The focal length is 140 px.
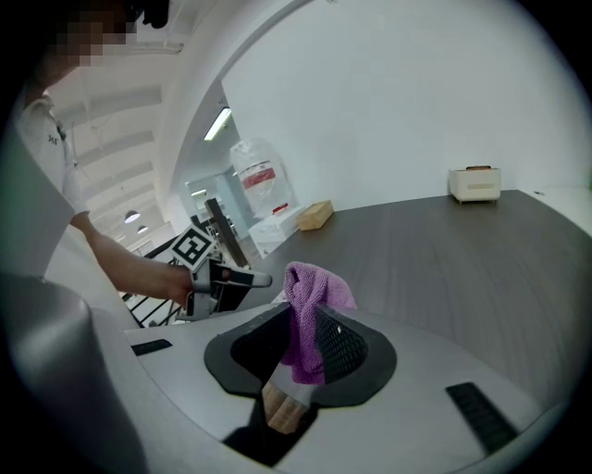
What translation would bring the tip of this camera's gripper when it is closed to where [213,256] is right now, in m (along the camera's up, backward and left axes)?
(0.014, -0.105, 0.142)

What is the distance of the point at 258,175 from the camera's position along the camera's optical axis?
67.0 centimetres

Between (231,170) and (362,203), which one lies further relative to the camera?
(231,170)

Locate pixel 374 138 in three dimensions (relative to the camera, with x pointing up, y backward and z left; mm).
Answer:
(443, -526, -339)

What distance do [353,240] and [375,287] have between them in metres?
0.21

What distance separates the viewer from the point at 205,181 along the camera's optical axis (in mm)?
3619

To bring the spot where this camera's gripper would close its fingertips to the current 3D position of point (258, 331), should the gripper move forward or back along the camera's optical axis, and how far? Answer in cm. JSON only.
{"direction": "back", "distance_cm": 3.9}

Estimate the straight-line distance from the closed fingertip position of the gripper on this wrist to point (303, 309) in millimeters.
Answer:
13

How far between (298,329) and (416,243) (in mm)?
370

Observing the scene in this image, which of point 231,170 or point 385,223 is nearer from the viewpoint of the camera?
point 385,223

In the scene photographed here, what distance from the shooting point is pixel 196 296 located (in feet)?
0.59

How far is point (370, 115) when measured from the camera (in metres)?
0.48

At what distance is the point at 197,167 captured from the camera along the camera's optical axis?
3243mm

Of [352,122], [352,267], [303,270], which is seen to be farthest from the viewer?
[352,122]

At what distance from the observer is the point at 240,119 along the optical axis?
81.1 cm

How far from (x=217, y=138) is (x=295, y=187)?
3.56 m

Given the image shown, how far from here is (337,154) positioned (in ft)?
2.13

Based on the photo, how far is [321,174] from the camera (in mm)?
743

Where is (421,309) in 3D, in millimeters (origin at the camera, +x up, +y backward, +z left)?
(-123, -166, -195)

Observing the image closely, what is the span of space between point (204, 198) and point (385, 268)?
4664 mm

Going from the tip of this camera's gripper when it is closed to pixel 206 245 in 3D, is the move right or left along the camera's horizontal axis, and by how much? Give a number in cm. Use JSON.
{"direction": "left", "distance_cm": 15.1}

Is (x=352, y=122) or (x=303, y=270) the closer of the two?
(x=303, y=270)

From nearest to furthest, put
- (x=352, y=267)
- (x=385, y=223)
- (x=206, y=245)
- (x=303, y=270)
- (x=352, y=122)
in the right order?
1. (x=303, y=270)
2. (x=206, y=245)
3. (x=352, y=267)
4. (x=385, y=223)
5. (x=352, y=122)

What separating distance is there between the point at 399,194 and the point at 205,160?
4.62m

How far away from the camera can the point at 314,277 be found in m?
0.11

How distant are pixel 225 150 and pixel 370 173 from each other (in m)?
4.01

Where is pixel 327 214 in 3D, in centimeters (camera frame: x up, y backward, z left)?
(10.5, -73.2, -14.4)
